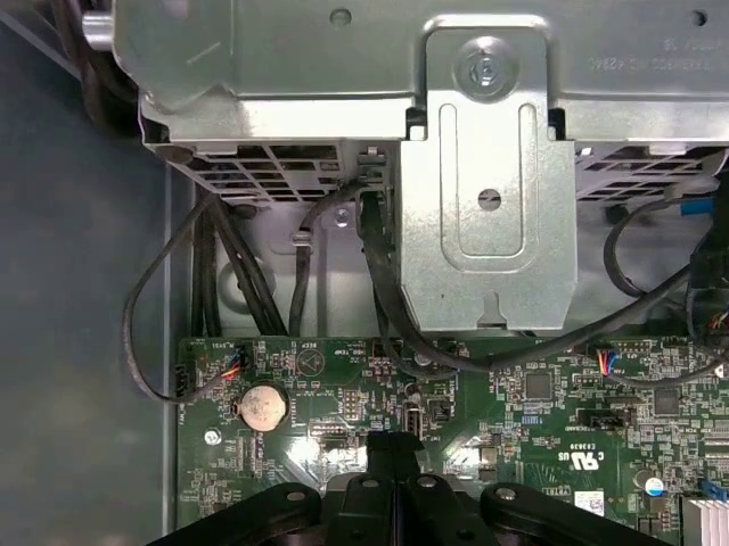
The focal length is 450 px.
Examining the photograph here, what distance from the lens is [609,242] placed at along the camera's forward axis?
0.194 metres

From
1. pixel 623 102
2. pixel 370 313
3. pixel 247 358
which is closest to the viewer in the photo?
pixel 623 102

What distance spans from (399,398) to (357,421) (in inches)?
0.84

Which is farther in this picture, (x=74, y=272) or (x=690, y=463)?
(x=690, y=463)

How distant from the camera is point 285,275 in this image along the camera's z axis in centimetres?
22.1

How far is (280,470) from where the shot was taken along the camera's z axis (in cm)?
20.2

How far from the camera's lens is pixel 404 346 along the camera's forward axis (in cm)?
20.4

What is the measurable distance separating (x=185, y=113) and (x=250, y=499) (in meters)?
0.102

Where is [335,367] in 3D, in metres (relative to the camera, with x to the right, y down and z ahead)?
(-0.012, 0.040, 0.203)

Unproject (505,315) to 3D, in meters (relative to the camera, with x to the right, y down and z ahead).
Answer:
(0.039, 0.010, 0.122)

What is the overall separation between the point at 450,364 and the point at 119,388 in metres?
0.119

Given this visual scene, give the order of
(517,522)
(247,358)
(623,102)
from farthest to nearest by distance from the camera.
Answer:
(247,358)
(623,102)
(517,522)

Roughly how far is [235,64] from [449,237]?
0.076 meters

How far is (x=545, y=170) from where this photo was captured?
12.4cm

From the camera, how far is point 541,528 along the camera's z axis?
3.75 inches

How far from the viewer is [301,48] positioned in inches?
4.93

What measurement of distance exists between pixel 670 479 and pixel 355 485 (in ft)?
0.563

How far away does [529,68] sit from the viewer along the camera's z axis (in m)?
0.125

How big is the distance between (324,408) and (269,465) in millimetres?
35

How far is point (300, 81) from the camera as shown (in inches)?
4.93

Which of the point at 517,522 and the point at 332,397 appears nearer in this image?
the point at 517,522

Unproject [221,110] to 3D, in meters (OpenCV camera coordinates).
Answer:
(-0.039, -0.047, 0.126)

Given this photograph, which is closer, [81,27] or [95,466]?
[81,27]
